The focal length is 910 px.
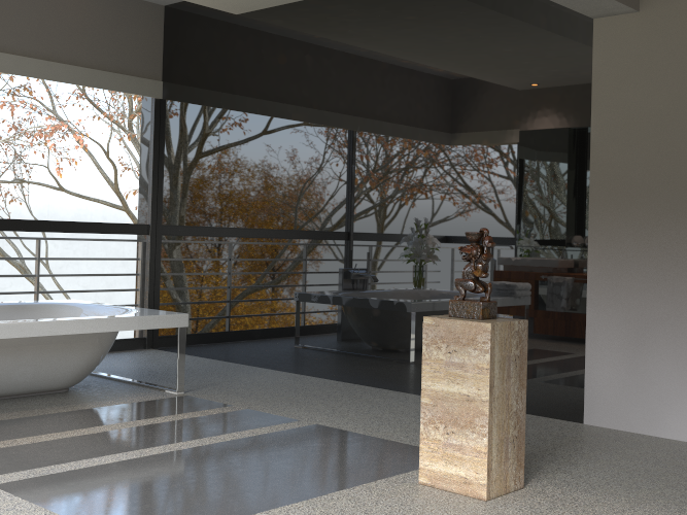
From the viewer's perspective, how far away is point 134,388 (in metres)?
5.88

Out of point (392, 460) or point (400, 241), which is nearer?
point (392, 460)

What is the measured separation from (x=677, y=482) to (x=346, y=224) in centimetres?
303

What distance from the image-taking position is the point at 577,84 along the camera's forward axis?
209 inches

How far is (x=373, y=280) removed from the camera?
631 cm

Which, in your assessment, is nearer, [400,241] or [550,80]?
[550,80]

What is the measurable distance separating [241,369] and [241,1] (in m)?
2.79

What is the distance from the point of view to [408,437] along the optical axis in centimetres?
476

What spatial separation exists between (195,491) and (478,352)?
1.24 metres

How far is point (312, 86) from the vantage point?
263 inches

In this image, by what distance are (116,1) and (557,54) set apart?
3886 mm

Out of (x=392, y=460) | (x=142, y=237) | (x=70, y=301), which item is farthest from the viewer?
(x=142, y=237)

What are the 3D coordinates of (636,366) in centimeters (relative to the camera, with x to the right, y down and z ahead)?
(159, 59, 510)

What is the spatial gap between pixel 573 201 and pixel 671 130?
672 millimetres

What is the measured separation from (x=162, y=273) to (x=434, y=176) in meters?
2.92

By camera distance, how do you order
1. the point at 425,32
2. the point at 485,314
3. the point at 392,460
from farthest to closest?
1. the point at 425,32
2. the point at 392,460
3. the point at 485,314

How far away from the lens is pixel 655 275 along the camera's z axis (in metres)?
5.03

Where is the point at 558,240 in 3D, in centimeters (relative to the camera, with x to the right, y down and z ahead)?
(125, -10, 540)

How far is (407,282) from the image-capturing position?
20.1 feet

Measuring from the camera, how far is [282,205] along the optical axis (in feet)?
22.6

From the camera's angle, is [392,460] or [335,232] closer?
[392,460]

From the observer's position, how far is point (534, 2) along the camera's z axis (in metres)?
5.50

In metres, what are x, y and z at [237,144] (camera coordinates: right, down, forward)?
(-0.85, -0.90, 7.22)
